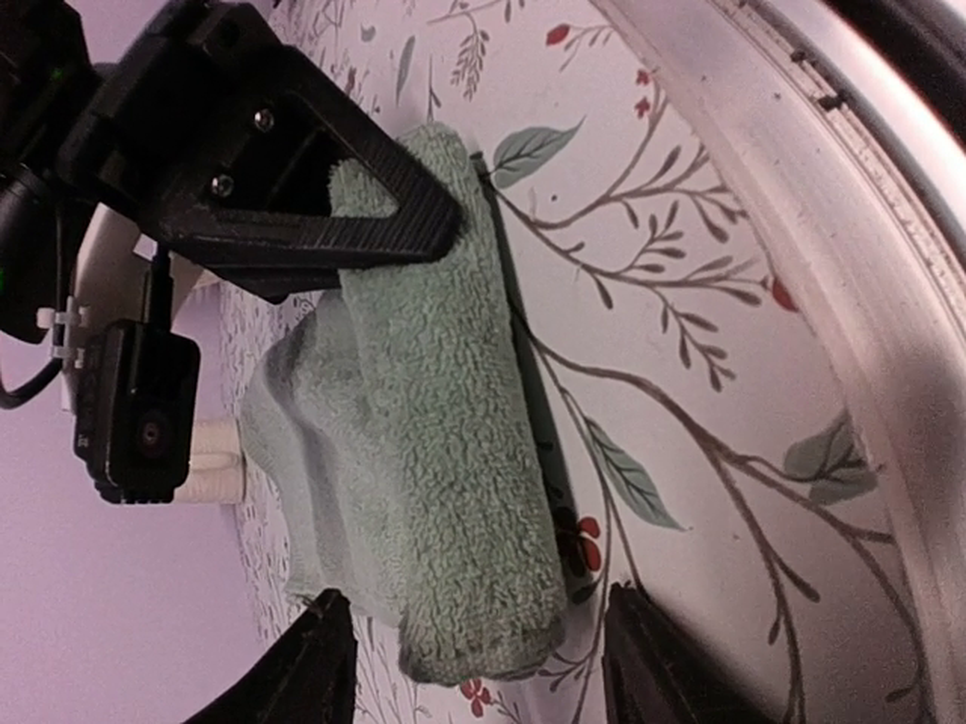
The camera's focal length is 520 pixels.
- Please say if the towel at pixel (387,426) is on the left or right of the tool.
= left
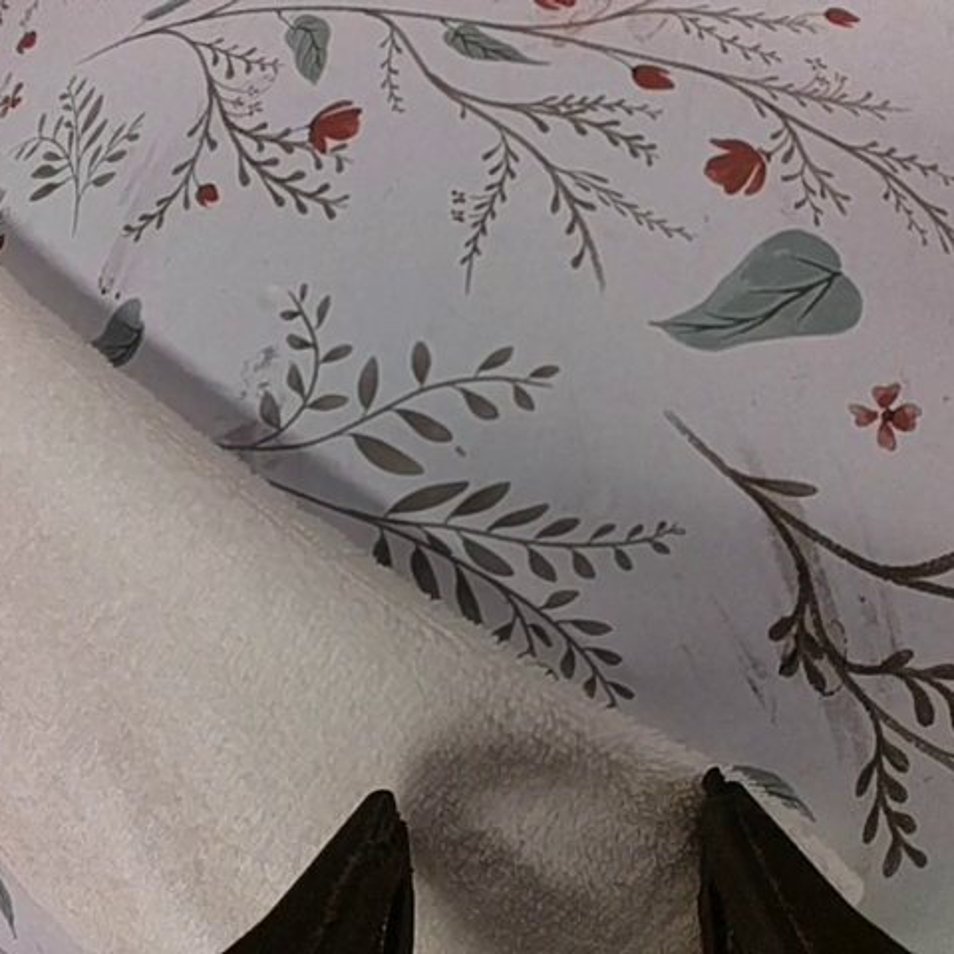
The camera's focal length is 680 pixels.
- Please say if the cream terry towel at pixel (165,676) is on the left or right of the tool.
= left
